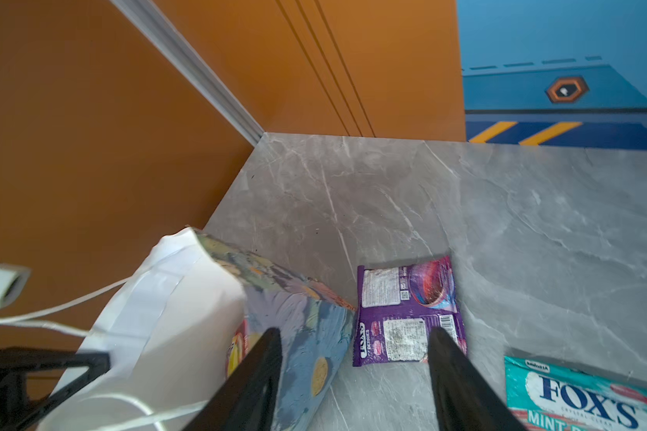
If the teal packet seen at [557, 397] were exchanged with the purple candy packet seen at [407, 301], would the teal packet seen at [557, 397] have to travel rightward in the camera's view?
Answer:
no
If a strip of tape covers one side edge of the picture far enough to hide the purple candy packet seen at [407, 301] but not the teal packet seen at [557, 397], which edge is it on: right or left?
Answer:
left
